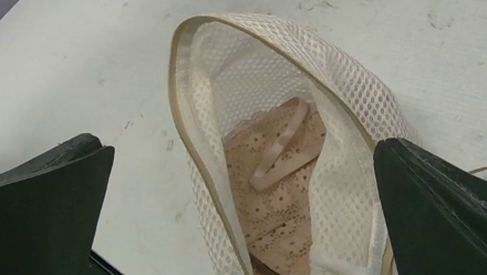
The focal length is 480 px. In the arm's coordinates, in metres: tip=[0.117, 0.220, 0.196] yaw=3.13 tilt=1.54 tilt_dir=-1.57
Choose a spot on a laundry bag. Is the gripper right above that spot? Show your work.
Laundry bag: at (271, 88)
Spot straight below the gripper: (333, 260)
Error right in the image: about -0.040 m
Error up in the image: about 0.141 m
Image right, in the arm's axes = (cos(yaw), sin(yaw)) = (cos(3.13), sin(3.13)) = (-1.000, 0.012)
Image up, in the arm's axes = (-sin(yaw), cos(yaw)) = (-0.012, -1.000)
Move = error right * image right + error up * image up = -0.040 * (-1.000, 0.012) + 0.141 * (-0.012, -1.000) = (0.038, -0.141) m
Goal = tip + move = (0.117, 0.220) + (0.038, -0.141) = (0.155, 0.079) m
Length of the move = sqrt(0.038^2 + (-0.141)^2) = 0.146 m
Lined up (within 0.02 m)? 0.146 >= 0.02, so no
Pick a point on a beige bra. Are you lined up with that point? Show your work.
Beige bra: at (275, 142)
Spot straight below the gripper: (333, 260)
Error right in the image: about -0.041 m
Error up in the image: about 0.100 m
Image right, in the arm's axes = (cos(yaw), sin(yaw)) = (cos(3.13), sin(3.13)) = (-1.000, 0.012)
Image up, in the arm's axes = (-sin(yaw), cos(yaw)) = (-0.012, -1.000)
Move = error right * image right + error up * image up = -0.041 * (-1.000, 0.012) + 0.100 * (-0.012, -1.000) = (0.040, -0.100) m
Goal = tip + move = (0.117, 0.220) + (0.040, -0.100) = (0.157, 0.120) m
Length of the move = sqrt(0.040^2 + (-0.100)^2) = 0.108 m
Lined up (within 0.02 m)? 0.108 >= 0.02, so no
